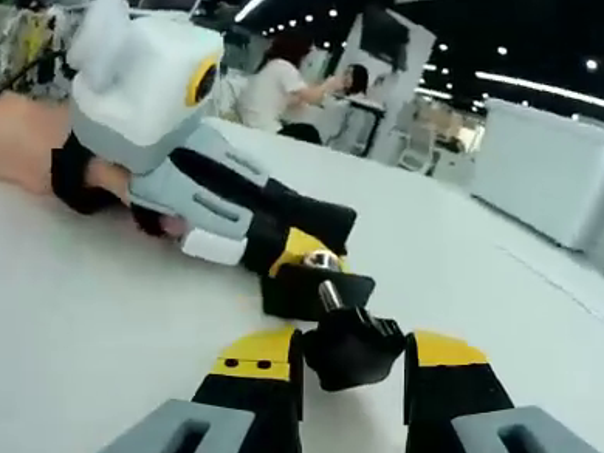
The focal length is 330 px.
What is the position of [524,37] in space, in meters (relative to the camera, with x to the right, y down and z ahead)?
(3.059, -2.589, 3.220)

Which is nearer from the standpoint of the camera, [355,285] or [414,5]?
[355,285]

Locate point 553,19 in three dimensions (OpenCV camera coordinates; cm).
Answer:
(297.2, -243.2, 245.3)

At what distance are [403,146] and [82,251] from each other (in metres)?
3.56

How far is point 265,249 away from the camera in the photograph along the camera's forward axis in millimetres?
173

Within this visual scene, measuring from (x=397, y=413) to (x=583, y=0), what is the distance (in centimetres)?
407.7

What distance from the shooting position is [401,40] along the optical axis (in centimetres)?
189.7

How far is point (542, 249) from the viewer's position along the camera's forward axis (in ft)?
1.64

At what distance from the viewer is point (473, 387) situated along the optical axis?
6.7 centimetres

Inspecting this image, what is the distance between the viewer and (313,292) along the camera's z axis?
0.522 feet

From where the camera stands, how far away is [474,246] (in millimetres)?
394

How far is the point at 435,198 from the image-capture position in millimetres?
618

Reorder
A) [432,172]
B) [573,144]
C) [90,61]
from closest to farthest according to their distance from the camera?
1. [90,61]
2. [573,144]
3. [432,172]

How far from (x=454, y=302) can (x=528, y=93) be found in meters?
5.48

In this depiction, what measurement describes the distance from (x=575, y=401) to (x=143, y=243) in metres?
0.29

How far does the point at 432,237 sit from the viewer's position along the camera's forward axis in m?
0.38

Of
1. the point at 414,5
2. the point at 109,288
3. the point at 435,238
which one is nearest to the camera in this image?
the point at 109,288

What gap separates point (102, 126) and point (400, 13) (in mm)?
5464

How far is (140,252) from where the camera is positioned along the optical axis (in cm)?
17.4

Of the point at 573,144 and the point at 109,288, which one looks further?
the point at 573,144

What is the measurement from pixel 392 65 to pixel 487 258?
2.00m

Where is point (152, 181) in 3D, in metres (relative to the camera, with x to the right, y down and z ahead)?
(-0.074, -0.019, 0.149)

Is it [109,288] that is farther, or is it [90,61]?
[109,288]
